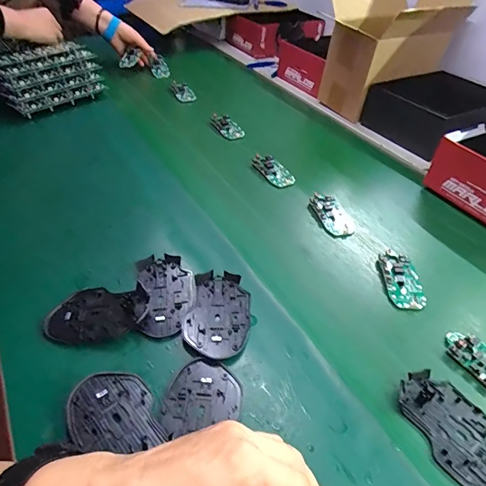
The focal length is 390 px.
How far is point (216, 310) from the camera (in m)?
0.43
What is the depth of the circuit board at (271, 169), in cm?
67.1
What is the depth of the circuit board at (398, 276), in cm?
49.8
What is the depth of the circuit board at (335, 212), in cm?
59.2
